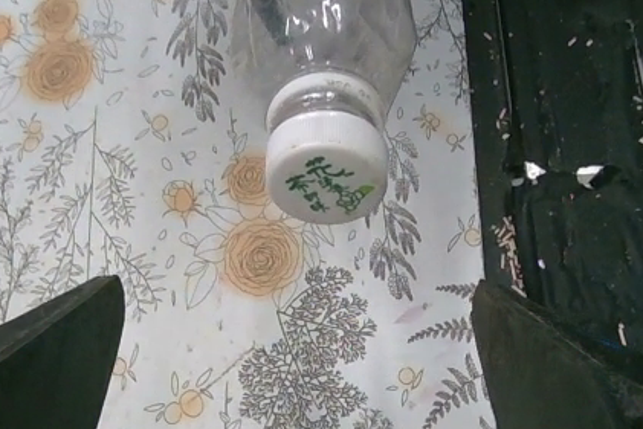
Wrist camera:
Counting pixel rows from the top of the image, which of the bottle at pixel 324,41 or the white cap at pixel 327,154 has the higher row index?

The white cap.

If you slide a sheet of paper down over the printed photo from its top edge, which of the bottle at pixel 324,41 or the white cap at pixel 327,154 gets hidden first?

The bottle.

